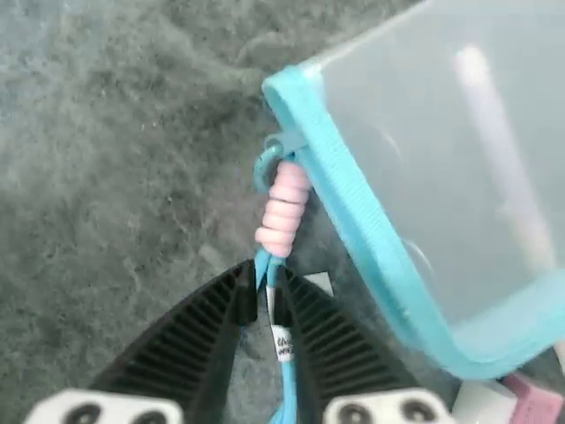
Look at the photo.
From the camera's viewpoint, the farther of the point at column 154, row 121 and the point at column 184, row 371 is the point at column 154, row 121.
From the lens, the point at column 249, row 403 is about seventeen centimetres away.
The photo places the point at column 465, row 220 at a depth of seventeen centimetres.
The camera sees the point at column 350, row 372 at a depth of nine centimetres.
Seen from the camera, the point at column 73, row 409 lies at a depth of seven centimetres.
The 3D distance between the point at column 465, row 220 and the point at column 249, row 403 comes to twelve centimetres.
